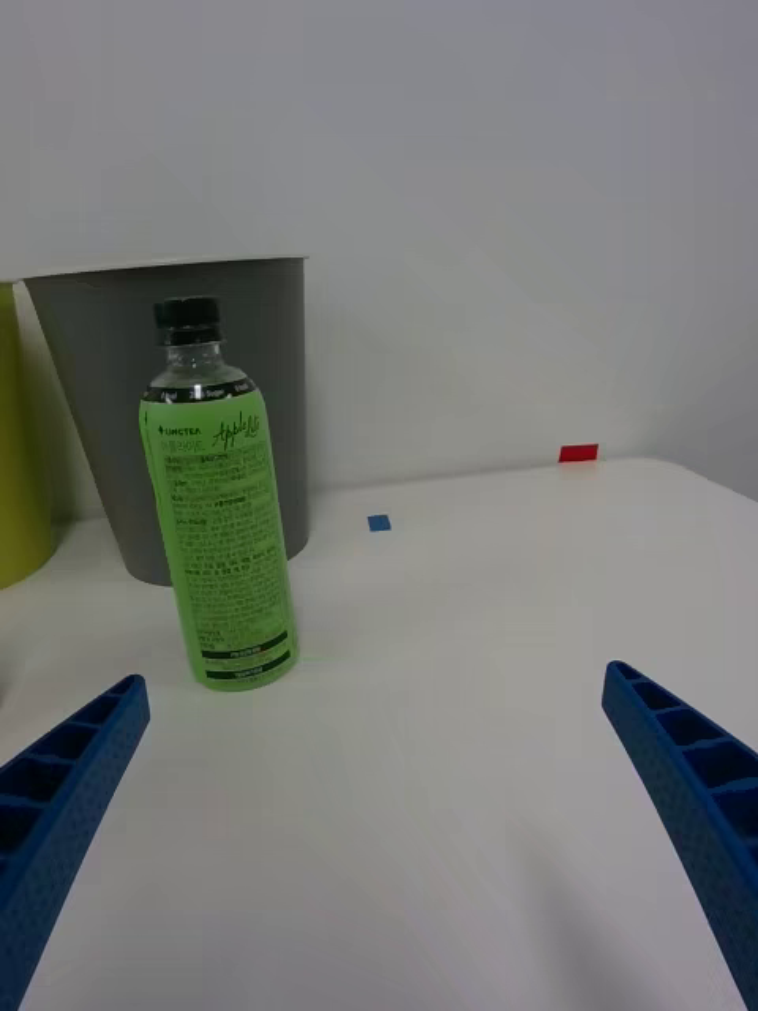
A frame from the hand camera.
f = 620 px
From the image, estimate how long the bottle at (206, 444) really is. close to 20.5 cm
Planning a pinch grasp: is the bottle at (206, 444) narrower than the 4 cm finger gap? No.
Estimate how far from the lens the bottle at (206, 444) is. Around 29.2 cm.
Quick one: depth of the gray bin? Depth: 39.0 cm.
